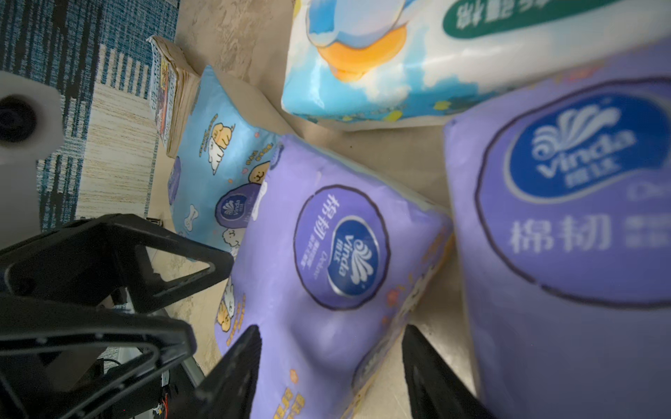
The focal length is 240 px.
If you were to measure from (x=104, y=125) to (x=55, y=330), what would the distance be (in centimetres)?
57.9

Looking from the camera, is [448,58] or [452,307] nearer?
[448,58]

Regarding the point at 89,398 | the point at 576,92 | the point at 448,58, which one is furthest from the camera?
the point at 89,398

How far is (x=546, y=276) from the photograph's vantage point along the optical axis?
2.13 inches

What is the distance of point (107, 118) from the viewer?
487 millimetres

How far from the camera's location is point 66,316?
0.091 metres

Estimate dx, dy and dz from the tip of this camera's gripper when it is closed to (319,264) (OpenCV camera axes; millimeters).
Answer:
(-6, -27, 11)

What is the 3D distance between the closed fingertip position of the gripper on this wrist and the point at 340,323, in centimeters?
0.7

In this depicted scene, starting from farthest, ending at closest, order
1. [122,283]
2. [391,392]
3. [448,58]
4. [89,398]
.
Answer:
[122,283] > [391,392] > [89,398] > [448,58]

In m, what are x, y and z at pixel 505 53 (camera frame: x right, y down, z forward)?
(0.050, -0.041, 0.068)

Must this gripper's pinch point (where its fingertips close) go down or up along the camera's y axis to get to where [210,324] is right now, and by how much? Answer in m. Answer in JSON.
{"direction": "down", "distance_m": 0.081}

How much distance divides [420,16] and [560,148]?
0.195ft

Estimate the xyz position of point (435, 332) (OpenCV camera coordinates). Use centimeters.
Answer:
(5.4, 6.1, 12.2)

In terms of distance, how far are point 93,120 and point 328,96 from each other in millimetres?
609

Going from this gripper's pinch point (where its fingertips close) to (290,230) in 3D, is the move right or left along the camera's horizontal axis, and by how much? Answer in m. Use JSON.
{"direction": "left", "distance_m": 0.022}

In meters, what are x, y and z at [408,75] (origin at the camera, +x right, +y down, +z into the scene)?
(0.029, -0.046, 0.088)

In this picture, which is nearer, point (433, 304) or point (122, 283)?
point (433, 304)

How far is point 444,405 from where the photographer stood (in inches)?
2.38

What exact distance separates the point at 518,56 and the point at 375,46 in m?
0.048

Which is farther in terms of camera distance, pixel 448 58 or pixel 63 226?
pixel 63 226

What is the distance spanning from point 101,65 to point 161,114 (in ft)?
0.661

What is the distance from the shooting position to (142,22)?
0.502 m

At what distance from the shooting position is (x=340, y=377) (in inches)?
3.85

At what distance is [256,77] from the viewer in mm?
262

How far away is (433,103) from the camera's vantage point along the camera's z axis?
0.323 feet

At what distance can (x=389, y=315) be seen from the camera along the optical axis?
0.093 meters

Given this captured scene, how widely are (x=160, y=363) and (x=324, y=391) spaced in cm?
7.6
